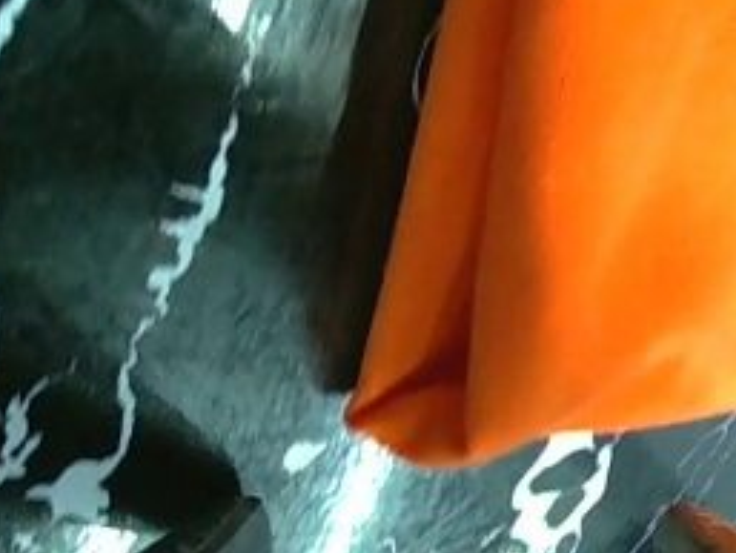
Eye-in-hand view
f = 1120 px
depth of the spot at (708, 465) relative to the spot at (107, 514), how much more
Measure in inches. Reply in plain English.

Approximately 3.5 inches.

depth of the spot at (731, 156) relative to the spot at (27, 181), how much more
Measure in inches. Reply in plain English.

Approximately 0.9 inches.

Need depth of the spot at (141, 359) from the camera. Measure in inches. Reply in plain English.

The spot at (141, 359) sits about 4.9 inches away.

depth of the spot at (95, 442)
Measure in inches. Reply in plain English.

Roughly 5.1 inches.

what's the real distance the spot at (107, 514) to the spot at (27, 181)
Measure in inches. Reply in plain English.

They're about 1.9 inches apart.

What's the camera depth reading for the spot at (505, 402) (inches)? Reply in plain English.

Somewhere near 4.9 inches.

